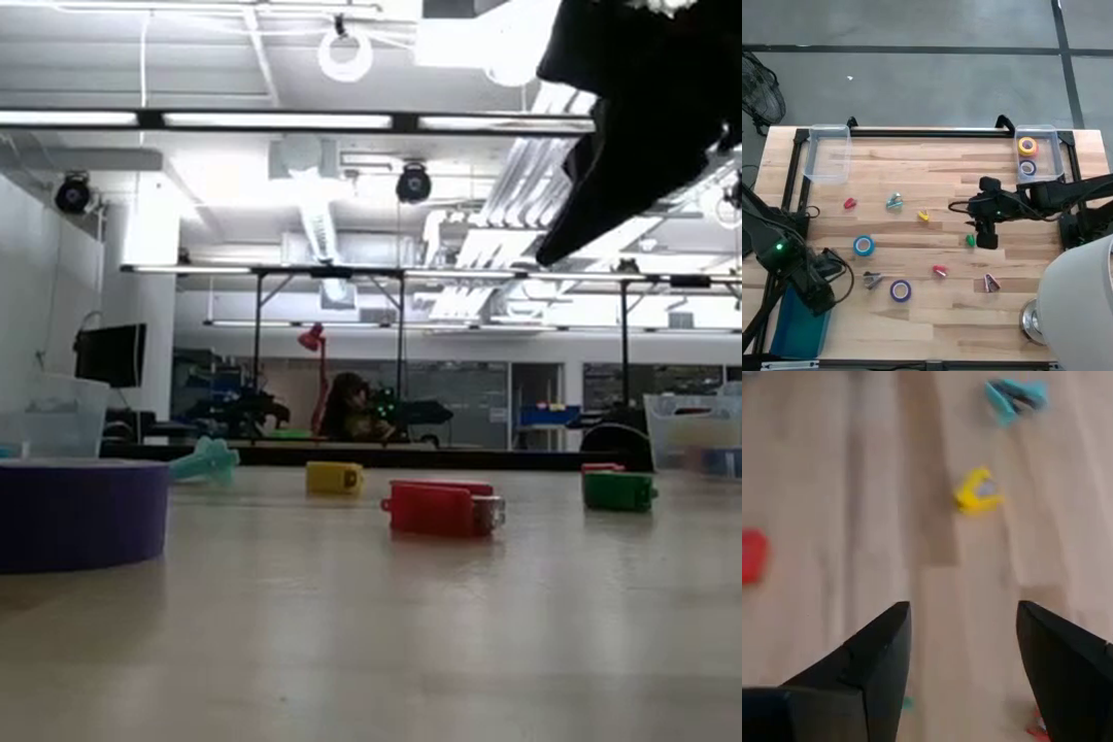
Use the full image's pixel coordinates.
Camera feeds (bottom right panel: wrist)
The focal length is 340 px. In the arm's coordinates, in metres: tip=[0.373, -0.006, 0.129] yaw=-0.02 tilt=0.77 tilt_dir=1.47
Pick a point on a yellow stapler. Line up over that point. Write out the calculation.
Yellow stapler: at (976, 491)
Where the gripper would land: (937, 660)
Error right in the picture ~ 0.030 m
Error up in the picture ~ 0.131 m
Picture right, in the arm's axes = (cos(yaw), sin(yaw)) = (cos(-0.02), sin(-0.02)) = (1.000, -0.020)
Picture up, in the arm's axes = (-sin(yaw), cos(yaw)) = (0.020, 1.000)
Move = error right * picture right + error up * picture up = 0.030 * (1.000, -0.020) + 0.131 * (0.020, 1.000) = (0.033, 0.130) m
Goal = tip + move = (0.373, -0.006) + (0.033, 0.130) = (0.406, 0.124) m
Distance to move = sqrt(0.033**2 + 0.130**2) = 0.134 m
Lined up before the move (within 0.02 m)? 0.134 >= 0.02, so no
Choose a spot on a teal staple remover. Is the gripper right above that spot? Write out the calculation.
Teal staple remover: at (1015, 395)
Where the gripper would land: (937, 660)
Error right in the picture ~ 0.071 m
Error up in the picture ~ 0.236 m
Picture right, in the arm's axes = (cos(yaw), sin(yaw)) = (cos(-0.02), sin(-0.02)) = (1.000, -0.020)
Picture up, in the arm's axes = (-sin(yaw), cos(yaw)) = (0.020, 1.000)
Move = error right * picture right + error up * picture up = 0.071 * (1.000, -0.020) + 0.236 * (0.020, 1.000) = (0.076, 0.235) m
Goal = tip + move = (0.373, -0.006) + (0.076, 0.235) = (0.449, 0.229) m
Distance to move = sqrt(0.076**2 + 0.235**2) = 0.247 m
Lined up (within 0.02 m)? 0.247 >= 0.02, so no
